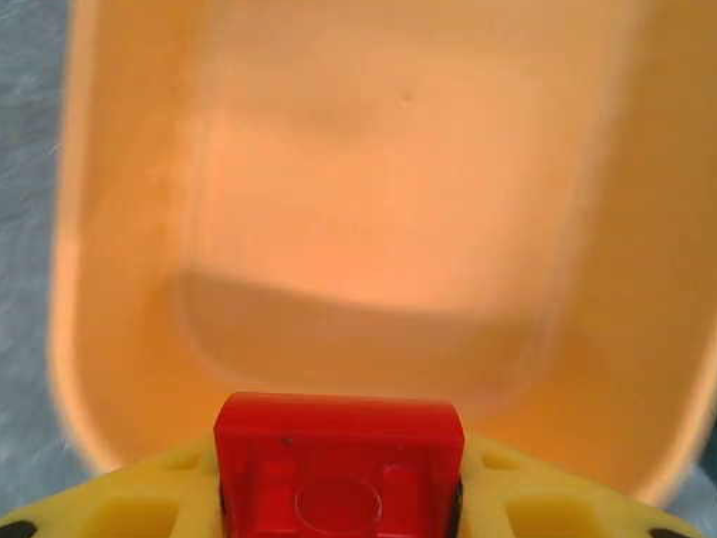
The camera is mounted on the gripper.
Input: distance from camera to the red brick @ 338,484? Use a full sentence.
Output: Along the camera's viewing axis, the red brick @ 338,484 is 7.1cm out.
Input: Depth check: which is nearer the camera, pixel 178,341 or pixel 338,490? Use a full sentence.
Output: Of pixel 178,341 and pixel 338,490, the one in front from the camera's view is pixel 338,490.
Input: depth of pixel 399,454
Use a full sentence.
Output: Looking through the camera, pixel 399,454 is about 7.0cm away.
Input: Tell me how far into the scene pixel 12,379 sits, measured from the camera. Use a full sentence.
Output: Along the camera's viewing axis, pixel 12,379 is 19.4cm out.
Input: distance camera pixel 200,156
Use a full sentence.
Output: The camera sees pixel 200,156 at a depth of 17.8cm.
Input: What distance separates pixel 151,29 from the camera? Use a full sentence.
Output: Along the camera's viewing axis, pixel 151,29 is 14.2cm out.
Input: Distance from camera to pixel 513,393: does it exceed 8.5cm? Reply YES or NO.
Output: YES
